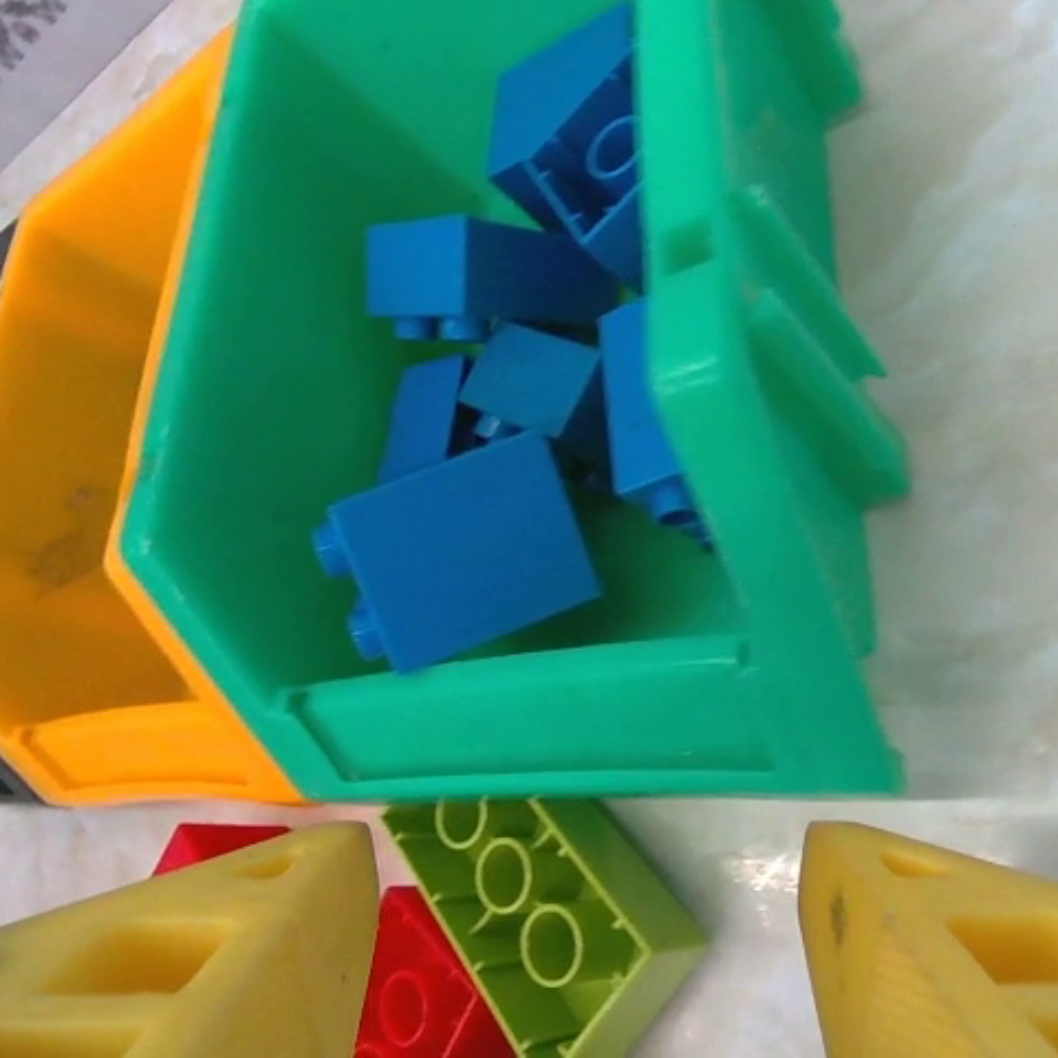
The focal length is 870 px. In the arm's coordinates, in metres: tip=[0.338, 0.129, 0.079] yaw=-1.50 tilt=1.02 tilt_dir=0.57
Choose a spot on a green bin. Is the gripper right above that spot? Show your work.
Green bin: at (708, 677)
Going straight down, the gripper lands at: (842, 876)
Offset right in the image: about 0.002 m
Offset up in the image: about 0.025 m
Image right, in the arm's axes = (cos(yaw), sin(yaw)) = (cos(-1.50), sin(-1.50)) = (0.071, -0.997)
Image up, in the arm's axes = (-sin(yaw), cos(yaw)) = (0.997, 0.071)
Move = offset right * image right + offset up * image up = 0.002 * (0.071, -0.997) + 0.025 * (0.997, 0.071) = (0.025, 0.000) m
Target = tip + move = (0.338, 0.129) + (0.025, 0.000) = (0.363, 0.129) m
Length of the move = sqrt(0.025^2 + 0.000^2) = 0.025 m
Lined up (within 0.02 m)? 0.025 >= 0.02, so no
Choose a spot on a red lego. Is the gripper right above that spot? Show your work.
Red lego: at (424, 1008)
Going straight down, the gripper lands at: (842, 876)
Offset right in the image: about -0.075 m
Offset up in the image: about -0.022 m
Image right, in the arm's axes = (cos(yaw), sin(yaw)) = (cos(-1.50), sin(-1.50)) = (0.071, -0.997)
Image up, in the arm's axes = (-sin(yaw), cos(yaw)) = (0.997, 0.071)
Move = offset right * image right + offset up * image up = -0.075 * (0.071, -0.997) + (-0.022) * (0.997, 0.071) = (-0.027, 0.073) m
Target = tip + move = (0.338, 0.129) + (-0.027, 0.073) = (0.311, 0.202) m
Length of the move = sqrt((-0.027)^2 + 0.073^2) = 0.078 m
Lined up (within 0.02 m)? 0.078 >= 0.02, so no
